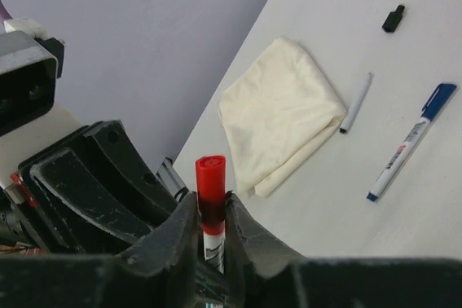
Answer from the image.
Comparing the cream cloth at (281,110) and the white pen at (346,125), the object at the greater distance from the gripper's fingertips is the cream cloth.
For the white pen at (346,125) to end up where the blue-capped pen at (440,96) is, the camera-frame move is 6.1 centimetres to the right, 2.0 centimetres up and 8.0 centimetres back.
